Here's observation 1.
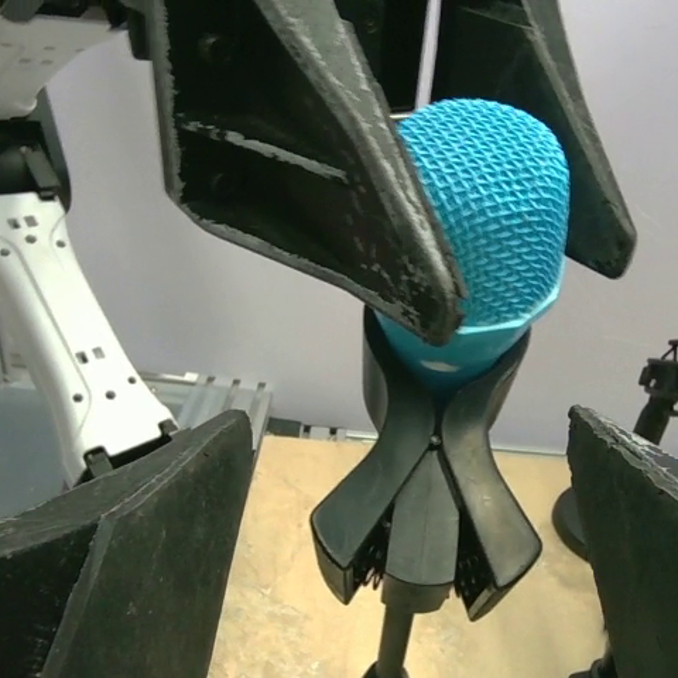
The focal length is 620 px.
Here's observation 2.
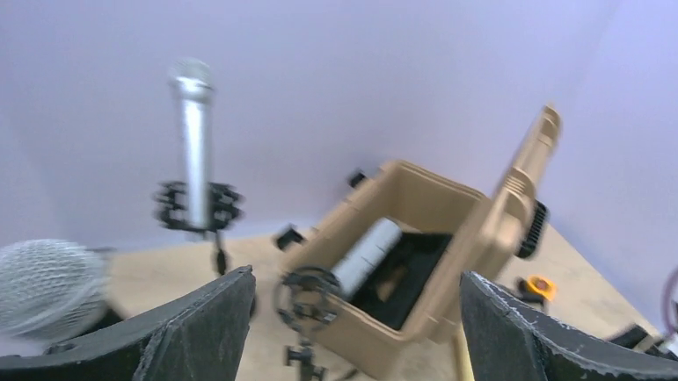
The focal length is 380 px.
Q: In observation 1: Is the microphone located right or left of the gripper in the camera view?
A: right
